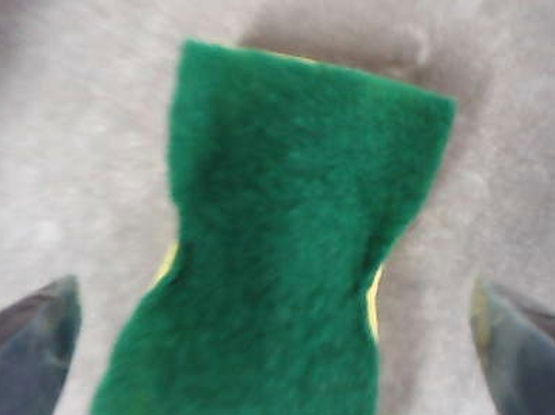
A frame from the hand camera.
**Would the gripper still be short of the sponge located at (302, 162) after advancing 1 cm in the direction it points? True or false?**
true

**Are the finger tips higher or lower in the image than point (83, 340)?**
higher

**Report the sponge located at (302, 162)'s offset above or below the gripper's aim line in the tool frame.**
up by 2.1 cm

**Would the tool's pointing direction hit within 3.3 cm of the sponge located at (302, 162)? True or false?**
true

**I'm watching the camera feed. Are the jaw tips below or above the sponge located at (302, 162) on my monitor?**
below

